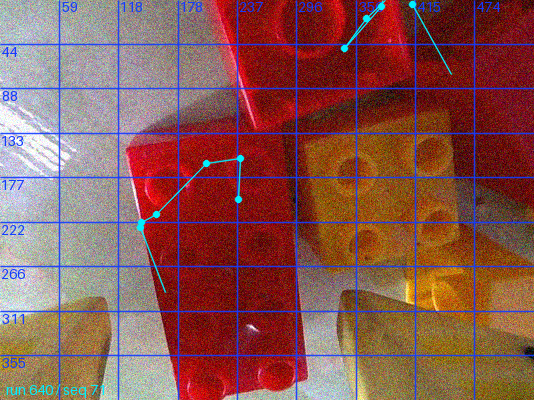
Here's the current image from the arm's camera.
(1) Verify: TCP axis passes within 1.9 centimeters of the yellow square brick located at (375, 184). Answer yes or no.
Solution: No
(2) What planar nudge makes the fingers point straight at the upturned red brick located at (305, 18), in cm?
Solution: Before approaching the upturned red brick located at (305, 18), the arm must first move 1.5 centimeters right and 6.5 centimeters up.
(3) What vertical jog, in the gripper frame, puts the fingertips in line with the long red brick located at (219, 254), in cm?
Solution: In the eye-in-hand camera, the up/down gap between the gripper's aim and the long red brick located at (219, 254) is 1.7 centimeters up.
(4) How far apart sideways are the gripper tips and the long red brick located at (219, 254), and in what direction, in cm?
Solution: Measured left/right from the fingertips, the long red brick located at (219, 254) sits 0.1 centimeters left.
